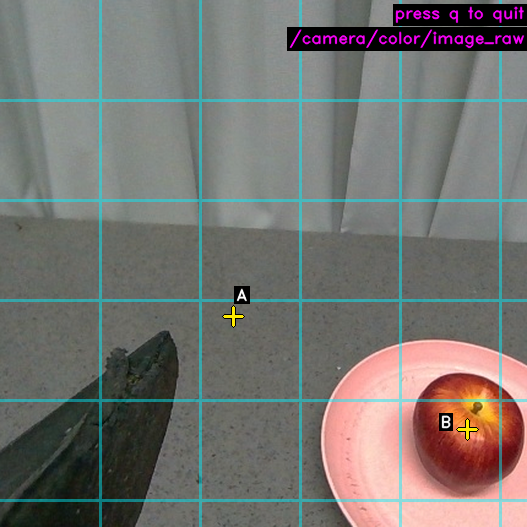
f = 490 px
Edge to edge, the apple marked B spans 7.7 centimeters.
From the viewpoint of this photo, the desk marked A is 53.0 centimeters away.
